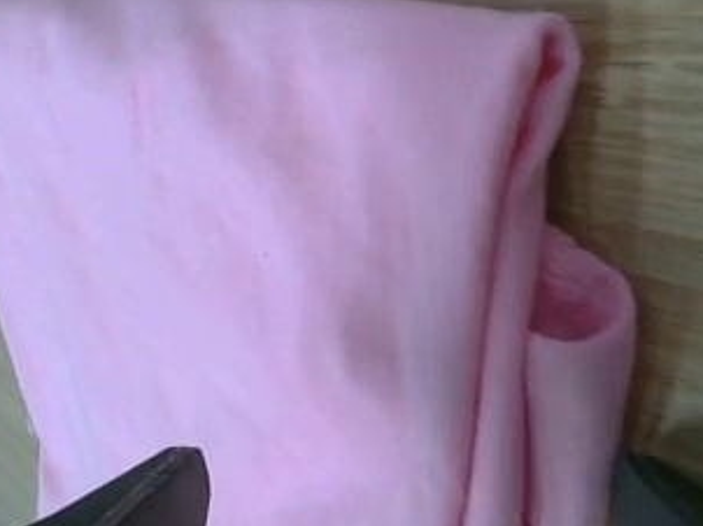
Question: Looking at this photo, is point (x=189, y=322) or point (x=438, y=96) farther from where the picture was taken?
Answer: Point (x=189, y=322).

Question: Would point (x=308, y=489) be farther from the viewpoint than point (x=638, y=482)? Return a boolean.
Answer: True

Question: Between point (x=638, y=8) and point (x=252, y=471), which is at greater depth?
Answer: Point (x=252, y=471).

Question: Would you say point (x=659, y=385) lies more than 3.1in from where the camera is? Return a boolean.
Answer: True

